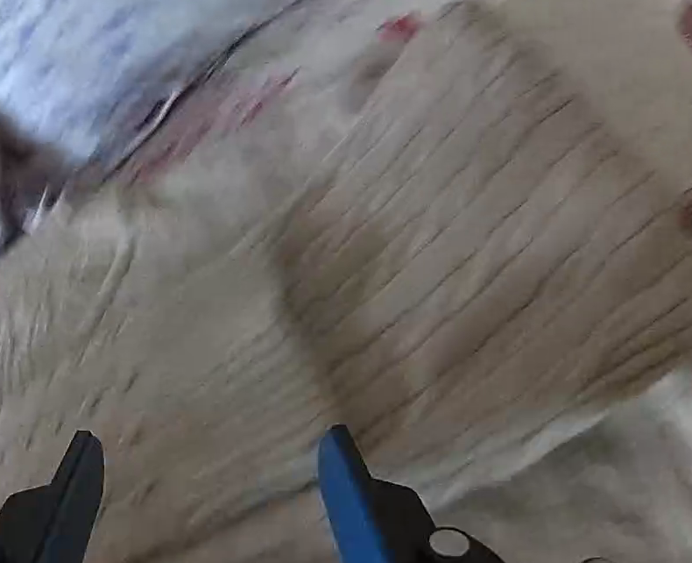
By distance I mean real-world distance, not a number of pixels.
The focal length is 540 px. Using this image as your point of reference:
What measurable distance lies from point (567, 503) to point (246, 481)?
0.094 m

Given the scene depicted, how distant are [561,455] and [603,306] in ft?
0.128

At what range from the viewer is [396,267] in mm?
161

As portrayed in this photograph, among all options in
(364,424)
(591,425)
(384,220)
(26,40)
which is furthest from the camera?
(26,40)

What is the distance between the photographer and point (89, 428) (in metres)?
0.190

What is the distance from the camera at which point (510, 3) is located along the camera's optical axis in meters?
0.208

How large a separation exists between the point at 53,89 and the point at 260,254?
0.146m

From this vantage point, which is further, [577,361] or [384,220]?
[384,220]

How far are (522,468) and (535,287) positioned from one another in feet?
0.150

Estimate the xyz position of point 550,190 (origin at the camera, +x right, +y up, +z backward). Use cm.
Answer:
(5.8, 2.5, -14.2)

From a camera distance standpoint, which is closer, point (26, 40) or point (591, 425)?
point (591, 425)

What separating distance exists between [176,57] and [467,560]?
250 mm

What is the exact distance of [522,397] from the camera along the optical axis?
0.427 ft

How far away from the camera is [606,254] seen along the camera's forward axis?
0.132 metres

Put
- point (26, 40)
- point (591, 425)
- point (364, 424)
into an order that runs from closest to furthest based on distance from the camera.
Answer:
point (591, 425), point (364, 424), point (26, 40)

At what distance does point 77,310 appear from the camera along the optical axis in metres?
0.223

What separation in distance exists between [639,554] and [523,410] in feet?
0.164

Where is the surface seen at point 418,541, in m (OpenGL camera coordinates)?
(0.014, -0.042, -0.081)

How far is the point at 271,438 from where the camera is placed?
0.158m

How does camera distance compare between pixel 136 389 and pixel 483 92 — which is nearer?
pixel 483 92

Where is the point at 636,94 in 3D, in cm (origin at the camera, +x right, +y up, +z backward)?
(10.8, 6.5, -16.6)

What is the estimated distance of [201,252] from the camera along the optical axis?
0.672ft

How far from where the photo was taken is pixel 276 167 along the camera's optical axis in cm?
20.9
